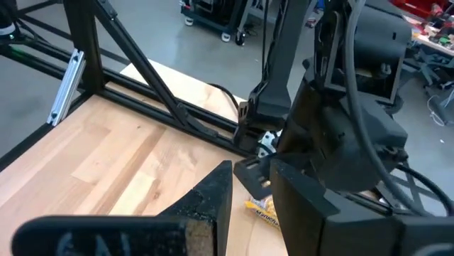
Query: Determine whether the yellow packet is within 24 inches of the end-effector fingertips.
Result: yep
